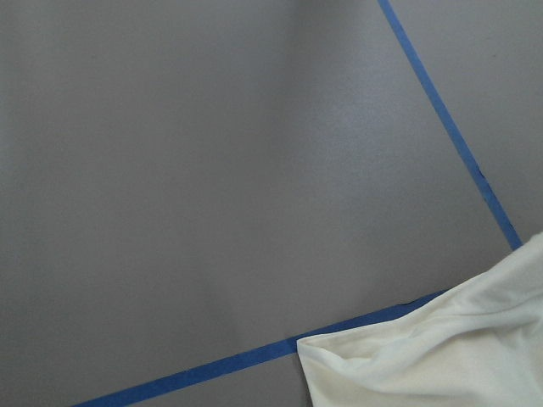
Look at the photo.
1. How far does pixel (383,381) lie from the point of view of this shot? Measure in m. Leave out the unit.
0.253
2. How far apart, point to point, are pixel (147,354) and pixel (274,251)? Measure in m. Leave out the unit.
0.111
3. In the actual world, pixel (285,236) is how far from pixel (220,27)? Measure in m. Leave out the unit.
0.212
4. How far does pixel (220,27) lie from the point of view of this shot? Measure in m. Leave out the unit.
0.369
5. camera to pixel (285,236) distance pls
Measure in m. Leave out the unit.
0.296
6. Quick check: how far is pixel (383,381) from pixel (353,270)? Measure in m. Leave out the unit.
0.075
